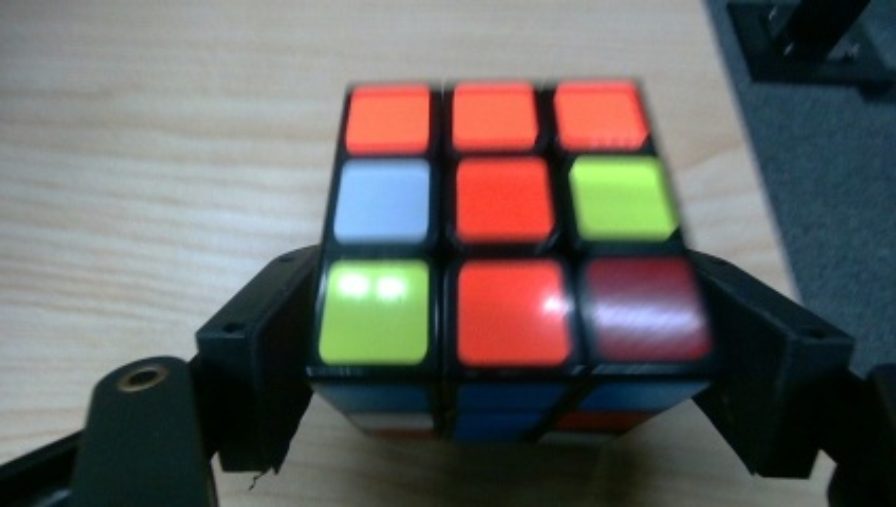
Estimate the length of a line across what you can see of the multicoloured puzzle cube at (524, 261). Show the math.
Actual size ≈ 4.9 cm
Edges: (322, 265), (687, 258)
Size in the image = √((687 − 322)² + (265 − 258)²) = 365 px
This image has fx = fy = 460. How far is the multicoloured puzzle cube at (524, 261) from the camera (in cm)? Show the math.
Distance = focal length × actual size / size in the image = 460 × 4.9 / 365 = 6.2 cm
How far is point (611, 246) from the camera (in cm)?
6.2
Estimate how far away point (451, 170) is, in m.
0.068
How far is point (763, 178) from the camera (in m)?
0.969
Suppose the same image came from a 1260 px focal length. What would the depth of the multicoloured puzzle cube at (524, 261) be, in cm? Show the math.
Distance = focal length × actual size / size in the image = 1260 × 4.9 / 365 = 16.9 cm
